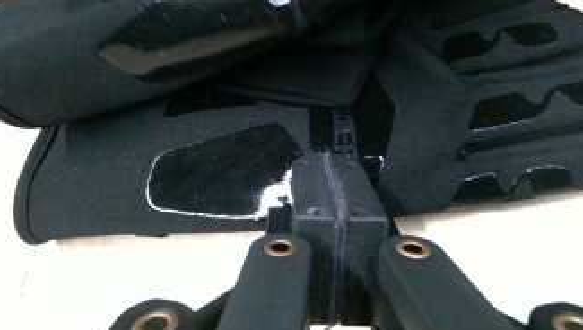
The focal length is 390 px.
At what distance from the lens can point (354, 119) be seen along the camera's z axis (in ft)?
0.42

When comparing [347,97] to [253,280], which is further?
[347,97]

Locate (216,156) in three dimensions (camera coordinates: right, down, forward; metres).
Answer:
(-0.025, -0.003, 0.131)

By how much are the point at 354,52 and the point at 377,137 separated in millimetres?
33

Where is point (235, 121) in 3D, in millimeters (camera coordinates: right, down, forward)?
(-20, -16, 137)

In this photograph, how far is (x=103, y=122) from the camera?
0.492ft

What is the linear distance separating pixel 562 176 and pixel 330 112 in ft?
0.24

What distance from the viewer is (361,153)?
12.0cm

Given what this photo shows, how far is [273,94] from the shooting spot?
13.8 centimetres

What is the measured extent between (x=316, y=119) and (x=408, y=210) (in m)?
0.04

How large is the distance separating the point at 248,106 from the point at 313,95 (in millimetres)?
24

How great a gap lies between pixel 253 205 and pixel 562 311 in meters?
0.08

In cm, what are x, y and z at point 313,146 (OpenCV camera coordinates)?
(0.7, -0.6, 12.5)

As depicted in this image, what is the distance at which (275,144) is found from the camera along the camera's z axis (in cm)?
12.8

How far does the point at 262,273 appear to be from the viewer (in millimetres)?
61

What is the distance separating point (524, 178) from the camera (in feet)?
0.37

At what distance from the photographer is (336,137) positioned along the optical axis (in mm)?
126

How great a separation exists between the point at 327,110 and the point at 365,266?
0.07 meters

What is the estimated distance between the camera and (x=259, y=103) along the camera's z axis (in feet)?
0.46
